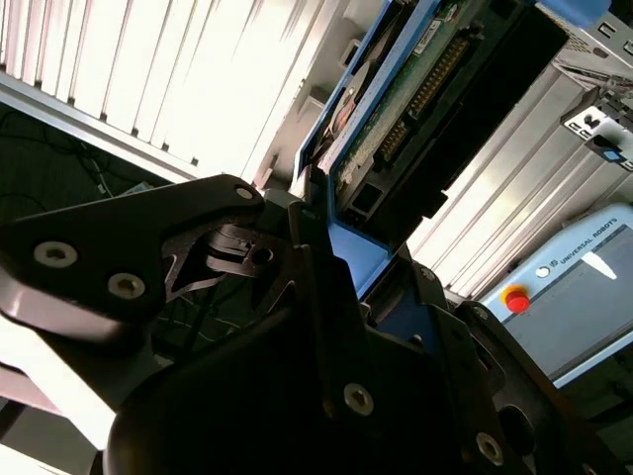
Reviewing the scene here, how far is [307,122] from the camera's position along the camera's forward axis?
1.505 ft

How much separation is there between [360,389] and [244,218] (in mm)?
55

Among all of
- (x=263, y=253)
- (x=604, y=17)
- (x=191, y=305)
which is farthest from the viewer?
(x=191, y=305)

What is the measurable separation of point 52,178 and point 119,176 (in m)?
0.253

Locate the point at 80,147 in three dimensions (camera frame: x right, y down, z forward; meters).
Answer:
(-0.831, -0.310, 1.373)

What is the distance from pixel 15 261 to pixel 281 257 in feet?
0.214

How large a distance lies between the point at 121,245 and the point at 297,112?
0.408 meters

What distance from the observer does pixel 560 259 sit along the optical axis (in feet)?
1.659

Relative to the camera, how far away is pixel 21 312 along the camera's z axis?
2.51 inches

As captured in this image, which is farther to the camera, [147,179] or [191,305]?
[191,305]

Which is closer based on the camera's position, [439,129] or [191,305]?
[439,129]

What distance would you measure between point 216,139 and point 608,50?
0.390 metres

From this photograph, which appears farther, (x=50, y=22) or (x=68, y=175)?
(x=68, y=175)

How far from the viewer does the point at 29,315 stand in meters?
0.064

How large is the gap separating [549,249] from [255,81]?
16.60 inches

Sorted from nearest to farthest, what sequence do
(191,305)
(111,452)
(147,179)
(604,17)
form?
(111,452)
(604,17)
(147,179)
(191,305)

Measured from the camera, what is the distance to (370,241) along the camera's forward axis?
5.18 inches

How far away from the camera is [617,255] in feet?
1.656

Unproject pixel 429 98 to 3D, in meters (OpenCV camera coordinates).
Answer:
(0.035, -0.041, 0.118)

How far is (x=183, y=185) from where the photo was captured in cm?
10.0

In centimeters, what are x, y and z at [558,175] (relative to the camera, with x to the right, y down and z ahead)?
(30.5, -7.5, 48.7)

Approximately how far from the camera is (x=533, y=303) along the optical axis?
1.789 feet

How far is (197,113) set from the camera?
18.40 inches
